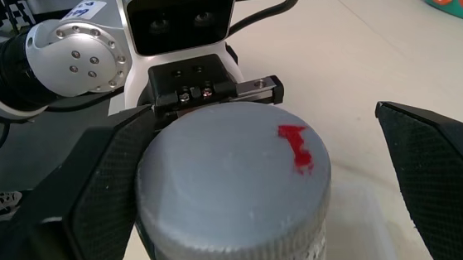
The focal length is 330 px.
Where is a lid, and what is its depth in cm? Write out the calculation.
Pixel: (231, 189)
Edges: (137, 193), (330, 193)
Span in the image = 330 - 137 = 193 px
True span: about 4.5 cm
Distance from the camera = focal length * true span / span in the image = 330 * 4.5 / 193 = 7.7 cm
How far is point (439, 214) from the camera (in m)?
0.072
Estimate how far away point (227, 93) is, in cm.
14.3
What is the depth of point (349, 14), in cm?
54.6
